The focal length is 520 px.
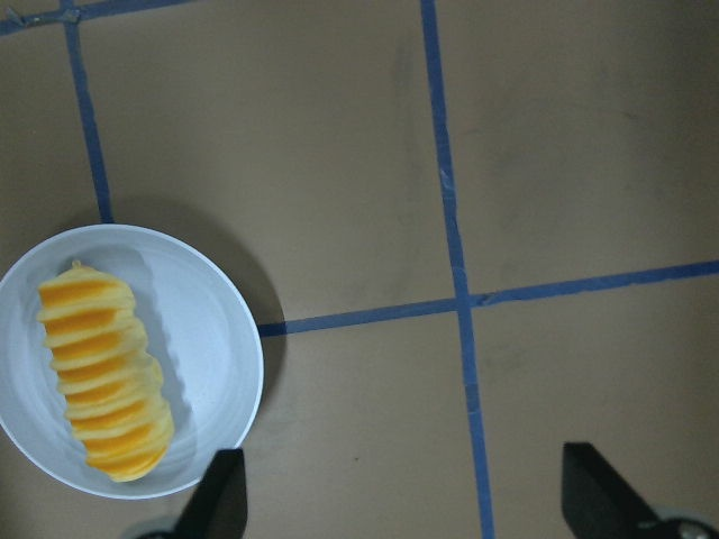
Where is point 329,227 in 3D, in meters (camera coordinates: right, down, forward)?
(-0.023, -0.030, 0.374)

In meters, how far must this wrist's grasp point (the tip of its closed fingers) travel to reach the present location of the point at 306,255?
0.233

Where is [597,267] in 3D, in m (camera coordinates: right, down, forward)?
(0.169, -0.001, 0.375)

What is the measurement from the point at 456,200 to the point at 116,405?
27.1cm

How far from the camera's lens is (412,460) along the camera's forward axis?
1.307 feet

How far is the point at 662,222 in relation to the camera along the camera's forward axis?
370 millimetres

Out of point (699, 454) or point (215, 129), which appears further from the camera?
point (699, 454)

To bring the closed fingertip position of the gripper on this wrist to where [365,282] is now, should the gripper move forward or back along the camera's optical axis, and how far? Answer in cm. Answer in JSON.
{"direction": "forward", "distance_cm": 21.9}

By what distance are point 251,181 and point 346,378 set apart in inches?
6.31

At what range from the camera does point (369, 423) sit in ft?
1.296

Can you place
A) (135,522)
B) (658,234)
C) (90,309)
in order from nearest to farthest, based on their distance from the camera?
(90,309), (658,234), (135,522)

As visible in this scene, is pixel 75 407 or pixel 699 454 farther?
pixel 699 454

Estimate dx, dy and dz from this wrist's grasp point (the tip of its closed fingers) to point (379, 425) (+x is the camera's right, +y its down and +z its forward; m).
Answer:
(0.001, 0.060, 0.235)

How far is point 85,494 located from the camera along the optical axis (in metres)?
0.411

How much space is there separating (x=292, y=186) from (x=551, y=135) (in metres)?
0.183

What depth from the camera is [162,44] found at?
35.7 cm

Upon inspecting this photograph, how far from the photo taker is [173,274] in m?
0.380

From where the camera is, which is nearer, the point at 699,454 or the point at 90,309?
the point at 90,309

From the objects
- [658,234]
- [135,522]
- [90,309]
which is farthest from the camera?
[135,522]

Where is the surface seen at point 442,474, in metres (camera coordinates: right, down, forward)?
(0.061, 0.157, 0.400)

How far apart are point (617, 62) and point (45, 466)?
0.494 metres

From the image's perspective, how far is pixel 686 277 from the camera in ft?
1.230

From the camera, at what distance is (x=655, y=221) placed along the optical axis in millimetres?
370

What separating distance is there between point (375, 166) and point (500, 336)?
153 mm

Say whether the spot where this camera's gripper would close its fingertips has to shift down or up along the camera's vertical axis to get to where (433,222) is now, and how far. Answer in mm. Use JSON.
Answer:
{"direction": "up", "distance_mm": 91}

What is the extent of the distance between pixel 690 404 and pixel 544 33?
291mm

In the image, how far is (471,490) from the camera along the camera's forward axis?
0.401m
